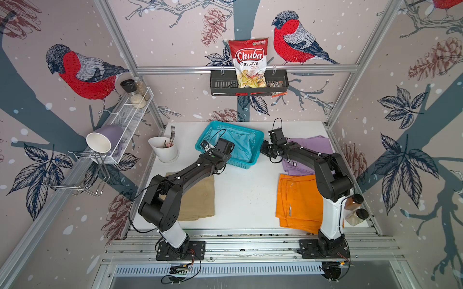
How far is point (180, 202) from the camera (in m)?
0.485
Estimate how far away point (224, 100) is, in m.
1.152
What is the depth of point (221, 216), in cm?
83.7
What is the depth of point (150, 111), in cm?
114.0
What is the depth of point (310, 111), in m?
1.226
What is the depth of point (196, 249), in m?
0.748
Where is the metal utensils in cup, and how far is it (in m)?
(170, 143), 1.020 m
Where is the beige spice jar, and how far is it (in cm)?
(358, 217), 75.0 cm
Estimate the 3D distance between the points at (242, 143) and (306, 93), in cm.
52.6
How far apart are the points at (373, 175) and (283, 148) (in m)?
0.532
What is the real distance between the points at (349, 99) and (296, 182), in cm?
61.4
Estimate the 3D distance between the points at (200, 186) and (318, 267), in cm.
62.3
